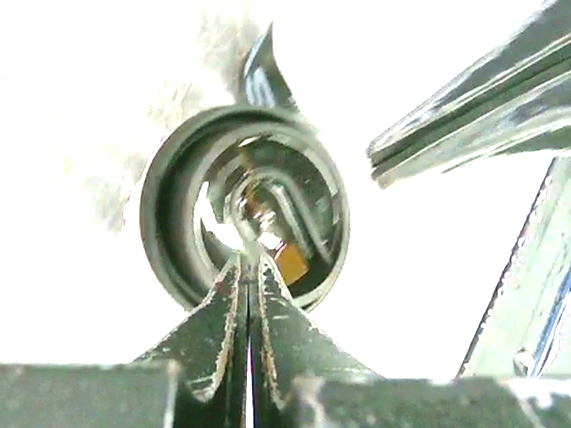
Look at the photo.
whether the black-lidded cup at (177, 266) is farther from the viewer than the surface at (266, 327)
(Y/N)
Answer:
Y
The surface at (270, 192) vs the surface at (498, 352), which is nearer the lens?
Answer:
the surface at (270, 192)
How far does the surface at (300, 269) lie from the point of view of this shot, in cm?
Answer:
21.5 centimetres
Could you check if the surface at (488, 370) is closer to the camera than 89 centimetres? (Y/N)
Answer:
Y
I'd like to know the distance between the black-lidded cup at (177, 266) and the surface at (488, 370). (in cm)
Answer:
30.5 centimetres
